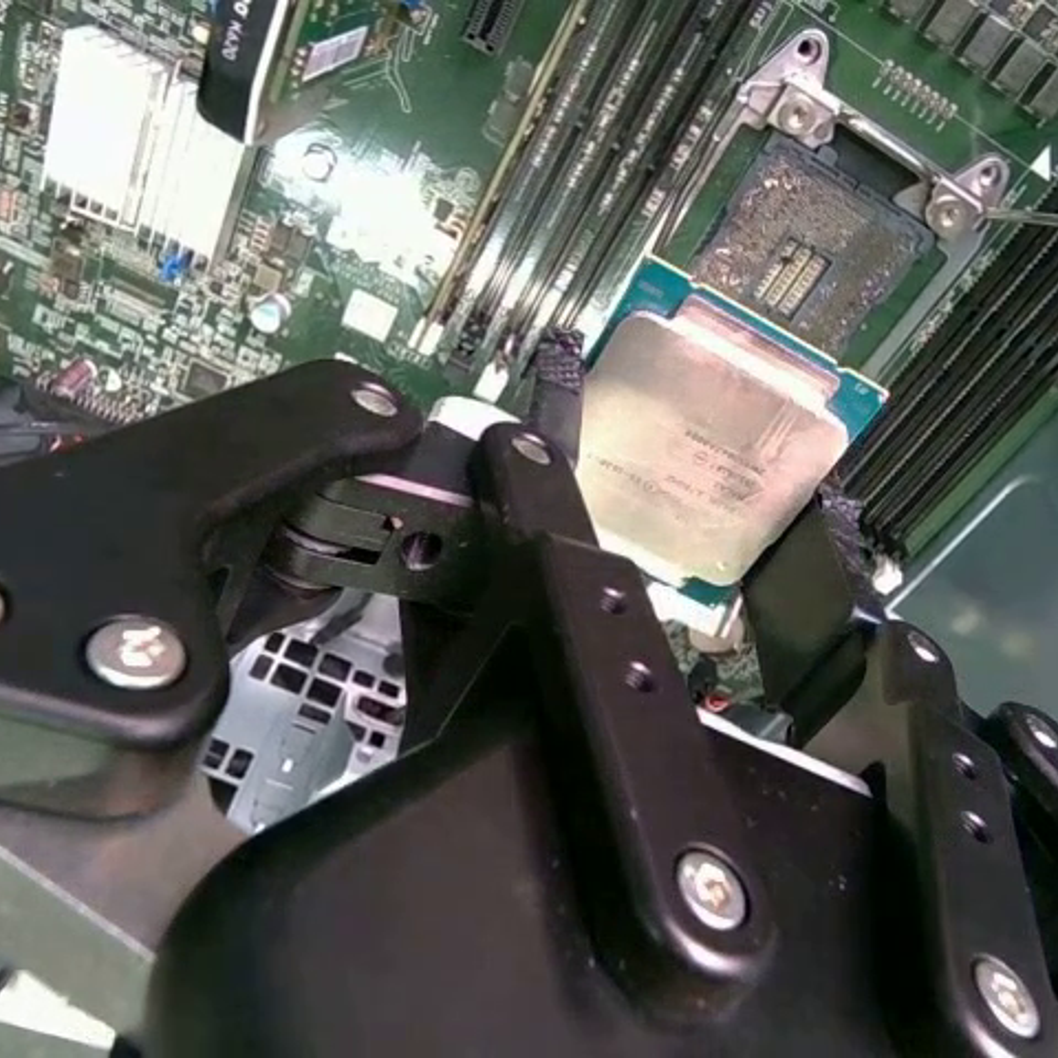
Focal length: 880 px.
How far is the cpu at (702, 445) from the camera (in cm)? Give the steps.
Real span ≈ 4.2 cm
Endpoints: (585, 377), (805, 504)
Span in the image = sqrt((805 - 585)^2 + (504 - 377)^2) = 254 px
Depth = focal length * real span / span in the image = 880 * 4.2 / 254 = 14.6 cm
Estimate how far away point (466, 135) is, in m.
0.22
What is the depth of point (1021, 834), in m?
0.10
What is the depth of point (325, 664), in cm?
32.4
